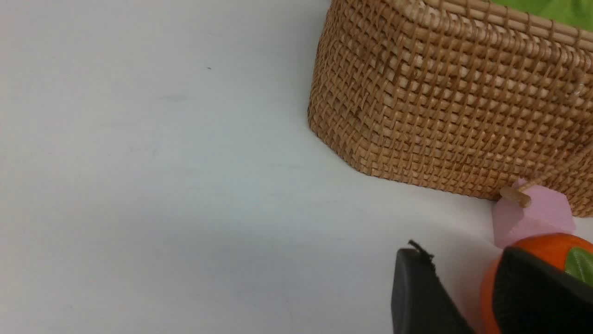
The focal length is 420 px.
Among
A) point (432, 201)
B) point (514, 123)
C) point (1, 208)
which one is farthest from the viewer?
point (432, 201)

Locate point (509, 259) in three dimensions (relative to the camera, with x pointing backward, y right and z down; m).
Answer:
(-0.111, 0.056, 0.023)

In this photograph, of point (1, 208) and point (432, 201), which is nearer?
point (1, 208)

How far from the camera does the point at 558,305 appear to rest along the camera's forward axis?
92mm

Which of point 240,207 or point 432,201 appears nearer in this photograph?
point 240,207

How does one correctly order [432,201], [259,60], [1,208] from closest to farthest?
[1,208] → [432,201] → [259,60]

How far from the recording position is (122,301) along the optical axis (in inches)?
7.87

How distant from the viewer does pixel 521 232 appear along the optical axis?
0.266 m

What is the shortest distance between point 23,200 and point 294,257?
0.150 metres

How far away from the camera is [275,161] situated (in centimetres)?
29.1

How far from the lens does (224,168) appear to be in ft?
0.906

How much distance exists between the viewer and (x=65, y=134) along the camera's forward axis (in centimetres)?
26.6

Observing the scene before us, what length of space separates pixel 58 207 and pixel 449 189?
9.95 inches

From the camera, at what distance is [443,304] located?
0.086 meters

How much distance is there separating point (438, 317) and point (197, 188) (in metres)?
0.201

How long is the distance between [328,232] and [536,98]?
0.145 meters

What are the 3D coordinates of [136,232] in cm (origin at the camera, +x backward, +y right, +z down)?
(-22.8, -8.8, 3.3)

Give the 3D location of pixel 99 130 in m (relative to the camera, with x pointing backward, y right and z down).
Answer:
(-0.275, -0.130, -0.027)

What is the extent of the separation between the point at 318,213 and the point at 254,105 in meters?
0.114

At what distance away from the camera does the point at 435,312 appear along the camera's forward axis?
83 millimetres

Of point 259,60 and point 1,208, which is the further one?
point 259,60

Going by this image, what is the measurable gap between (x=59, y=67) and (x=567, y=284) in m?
0.338

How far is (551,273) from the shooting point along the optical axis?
0.098 metres
